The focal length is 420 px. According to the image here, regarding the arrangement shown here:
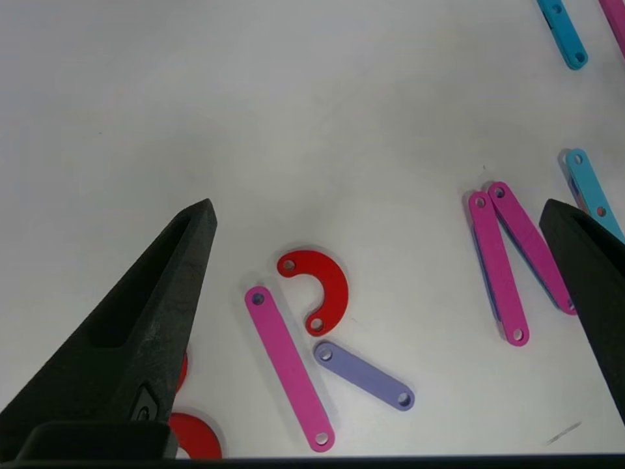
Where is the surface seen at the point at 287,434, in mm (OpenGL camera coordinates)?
(-18, -150, -318)

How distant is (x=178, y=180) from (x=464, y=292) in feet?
0.811

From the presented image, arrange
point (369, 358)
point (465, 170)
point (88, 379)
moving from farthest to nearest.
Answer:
point (465, 170), point (369, 358), point (88, 379)

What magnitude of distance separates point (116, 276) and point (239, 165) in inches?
4.89

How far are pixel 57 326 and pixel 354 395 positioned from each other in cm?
22.4

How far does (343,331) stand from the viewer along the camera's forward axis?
0.330 metres

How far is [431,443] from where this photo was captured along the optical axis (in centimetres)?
32.4

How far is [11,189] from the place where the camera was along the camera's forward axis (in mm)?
329

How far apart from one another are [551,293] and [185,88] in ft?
1.133

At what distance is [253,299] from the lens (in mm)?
324

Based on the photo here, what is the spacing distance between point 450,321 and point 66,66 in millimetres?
365

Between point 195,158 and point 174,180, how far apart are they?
0.078ft

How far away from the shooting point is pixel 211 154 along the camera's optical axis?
0.340 metres

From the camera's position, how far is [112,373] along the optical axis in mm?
75

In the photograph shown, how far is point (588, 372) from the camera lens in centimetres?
33.8

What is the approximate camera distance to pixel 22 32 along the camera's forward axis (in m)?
0.344

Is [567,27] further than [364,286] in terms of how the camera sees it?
Yes

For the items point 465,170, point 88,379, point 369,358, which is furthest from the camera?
point 465,170

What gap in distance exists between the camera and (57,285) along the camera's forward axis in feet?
1.057

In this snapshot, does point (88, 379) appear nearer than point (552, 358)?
Yes

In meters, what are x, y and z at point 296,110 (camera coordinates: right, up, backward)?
(-0.012, 0.102, -0.348)

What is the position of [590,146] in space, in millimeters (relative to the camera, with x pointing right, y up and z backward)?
(254, 80, -361)
